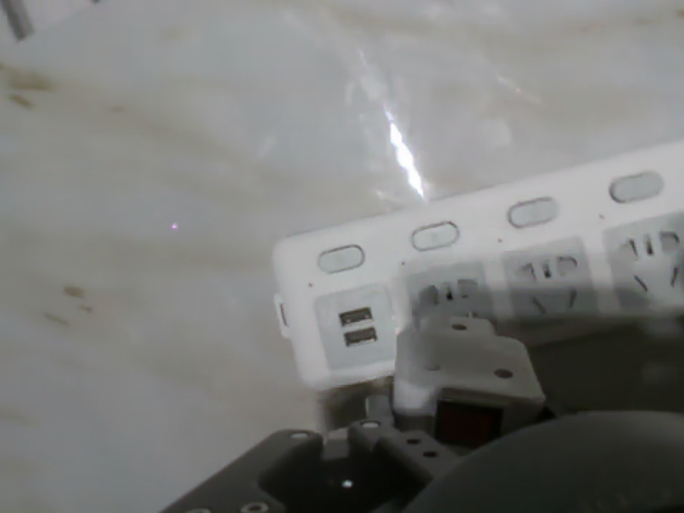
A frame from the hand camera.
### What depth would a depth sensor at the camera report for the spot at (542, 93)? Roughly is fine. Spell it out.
Two hundred ninety-seven millimetres

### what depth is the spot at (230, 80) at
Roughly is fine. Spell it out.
Three hundred thirteen millimetres

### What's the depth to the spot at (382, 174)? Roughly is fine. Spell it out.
Three hundred seven millimetres

